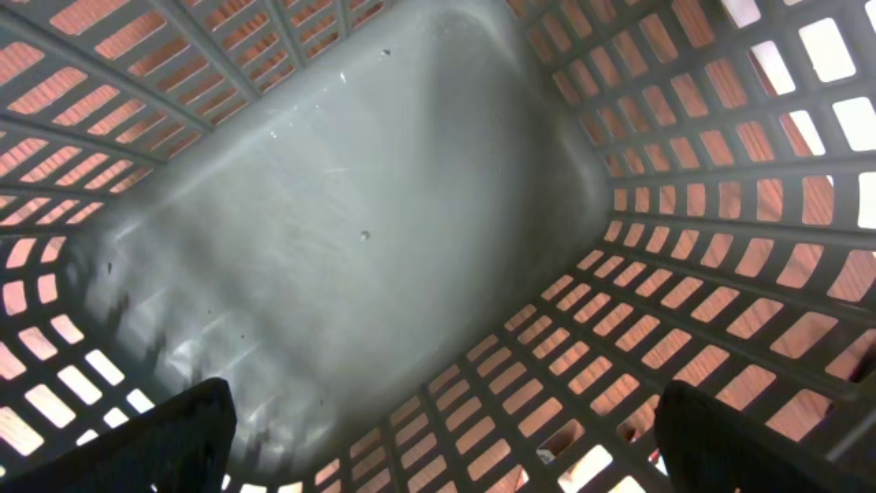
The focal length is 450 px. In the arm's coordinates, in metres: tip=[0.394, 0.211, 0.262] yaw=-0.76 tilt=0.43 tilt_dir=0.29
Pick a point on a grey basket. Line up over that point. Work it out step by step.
Grey basket: at (701, 111)
Where the gripper would land: (365, 262)
Gap right in the picture ≈ 0.180 m
Gap up in the picture ≈ 0.098 m
Picture right, in the arm's axes = (cos(yaw), sin(yaw)) = (cos(-0.76), sin(-0.76)) = (0.725, -0.689)
Picture up, in the arm's axes = (-sin(yaw), cos(yaw)) = (0.689, 0.725)
Move = gap right × picture right + gap up × picture up = 0.180 × (0.725, -0.689) + 0.098 × (0.689, 0.725) = (0.198, -0.053) m
Target = tip + move = (0.394, 0.211) + (0.198, -0.053) = (0.592, 0.158) m
Length of the move = √(0.198² + (-0.053)²) = 0.205 m
Lined up before moving (within 0.02 m)? 0.205 ≥ 0.02, so no
